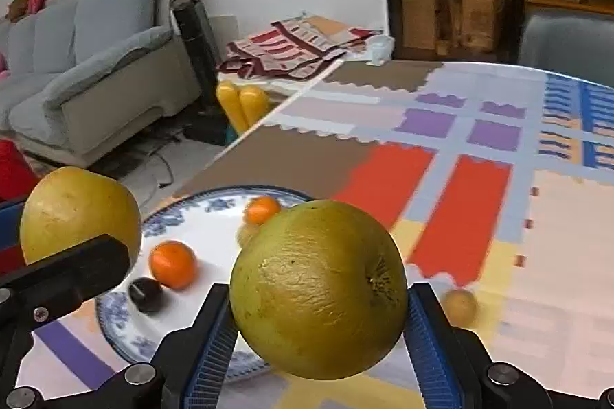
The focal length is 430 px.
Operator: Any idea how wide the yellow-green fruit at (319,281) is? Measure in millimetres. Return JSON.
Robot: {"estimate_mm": 45}
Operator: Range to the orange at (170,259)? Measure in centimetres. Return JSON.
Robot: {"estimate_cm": 31.6}
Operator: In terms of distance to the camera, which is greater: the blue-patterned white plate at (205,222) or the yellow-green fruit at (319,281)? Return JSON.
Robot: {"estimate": "blue-patterned white plate"}
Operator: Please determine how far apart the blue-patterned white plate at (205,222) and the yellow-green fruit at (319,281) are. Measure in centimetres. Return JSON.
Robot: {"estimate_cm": 32.1}
